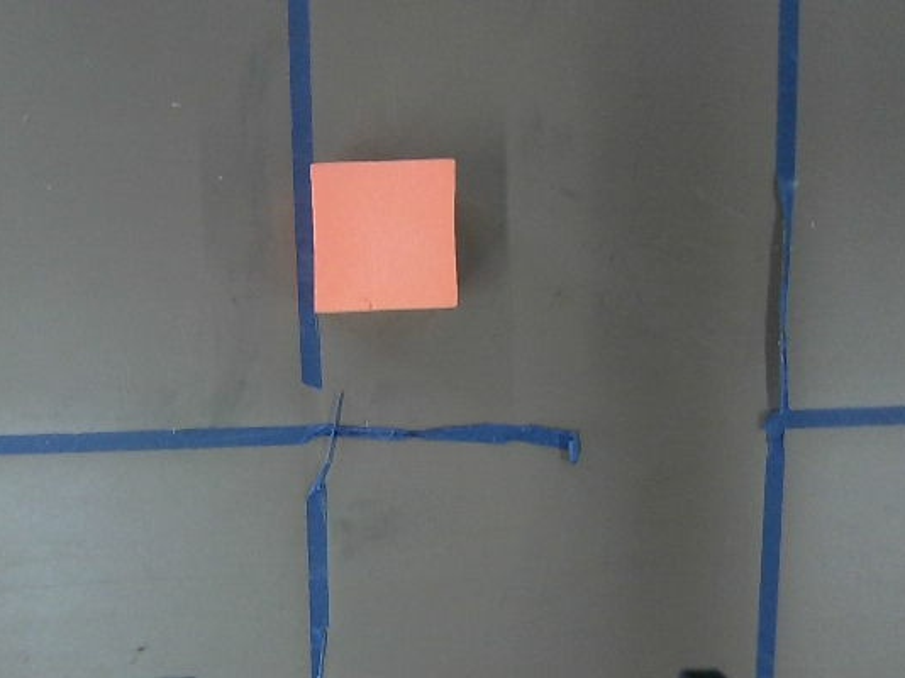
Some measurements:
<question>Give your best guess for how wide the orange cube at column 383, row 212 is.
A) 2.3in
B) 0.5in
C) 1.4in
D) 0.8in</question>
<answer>A</answer>
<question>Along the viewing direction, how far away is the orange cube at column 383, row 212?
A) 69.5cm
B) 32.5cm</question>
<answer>B</answer>
